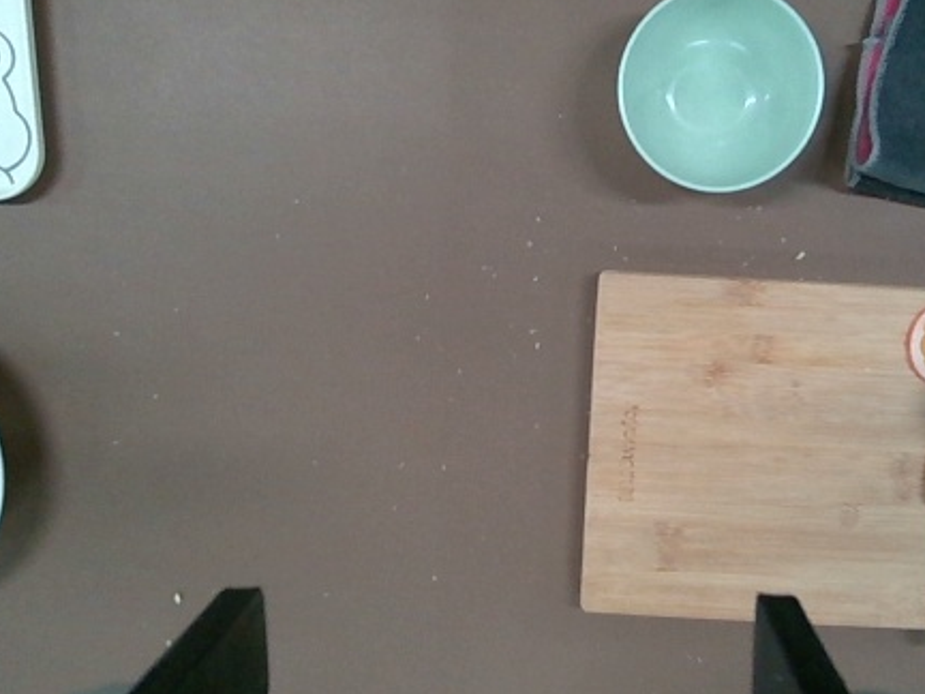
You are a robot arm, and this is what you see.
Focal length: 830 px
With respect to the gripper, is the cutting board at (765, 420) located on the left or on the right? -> Right.
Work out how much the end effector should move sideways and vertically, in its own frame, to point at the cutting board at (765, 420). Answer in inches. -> Right 5.6 inches, then down 2.3 inches.
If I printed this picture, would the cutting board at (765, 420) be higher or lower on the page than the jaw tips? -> Higher.
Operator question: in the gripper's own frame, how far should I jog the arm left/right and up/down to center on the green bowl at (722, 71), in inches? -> Right 4.2 inches, then up 6.6 inches.
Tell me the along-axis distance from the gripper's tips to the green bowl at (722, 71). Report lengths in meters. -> 0.369 meters.
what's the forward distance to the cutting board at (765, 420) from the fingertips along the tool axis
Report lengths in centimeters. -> 38.2 centimeters.
